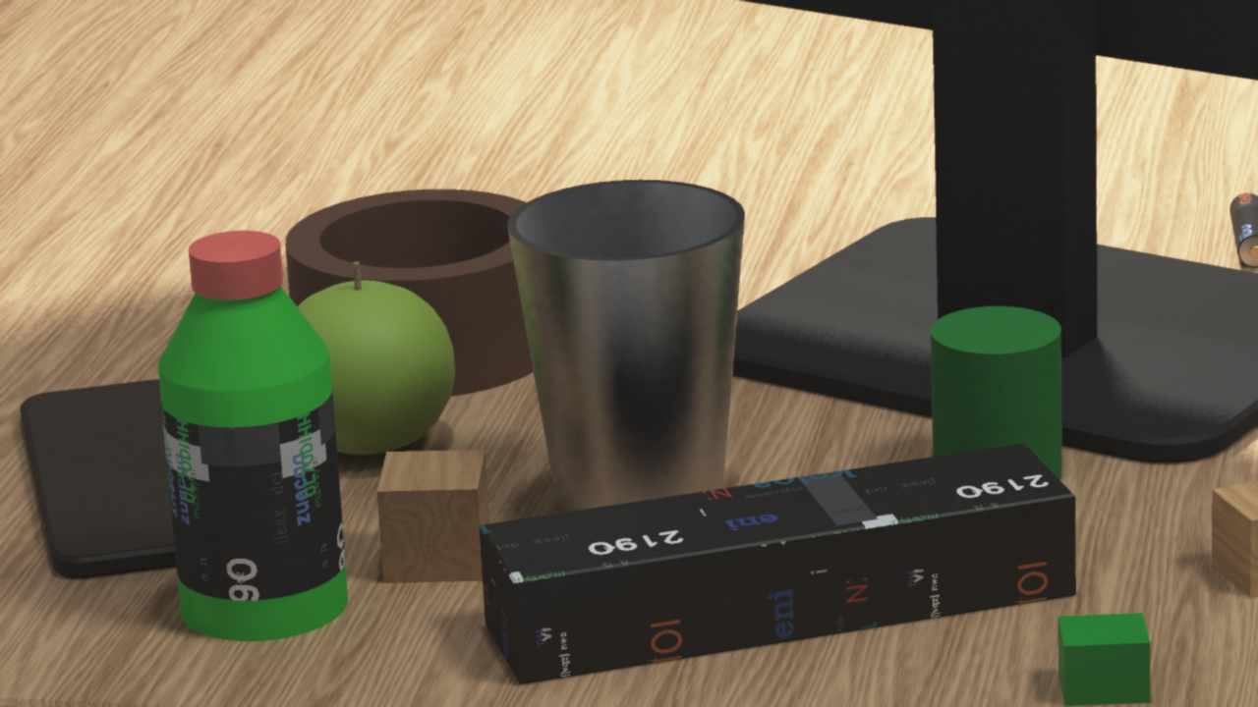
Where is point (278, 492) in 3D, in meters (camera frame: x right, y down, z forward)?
(-0.115, 0.045, 1.366)

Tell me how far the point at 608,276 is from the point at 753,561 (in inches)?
4.41

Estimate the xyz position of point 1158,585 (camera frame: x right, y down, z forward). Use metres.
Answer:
(0.176, 0.078, 1.392)

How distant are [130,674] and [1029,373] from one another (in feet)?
1.08

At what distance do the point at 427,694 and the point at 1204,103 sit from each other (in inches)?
25.51

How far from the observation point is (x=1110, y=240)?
1.70 meters

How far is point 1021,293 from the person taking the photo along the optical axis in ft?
5.12

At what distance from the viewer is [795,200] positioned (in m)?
1.76

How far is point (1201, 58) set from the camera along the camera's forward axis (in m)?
1.51

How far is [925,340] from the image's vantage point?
5.186 feet

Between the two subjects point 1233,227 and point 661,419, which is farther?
point 1233,227

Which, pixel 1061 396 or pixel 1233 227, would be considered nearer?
pixel 1061 396

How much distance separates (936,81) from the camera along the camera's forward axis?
154.9 cm

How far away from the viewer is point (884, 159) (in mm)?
1807

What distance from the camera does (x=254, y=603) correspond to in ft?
4.52

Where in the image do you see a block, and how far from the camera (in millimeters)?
[1104, 659], 1307 millimeters

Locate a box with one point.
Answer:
[776,562]

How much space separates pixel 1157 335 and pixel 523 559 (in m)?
0.34
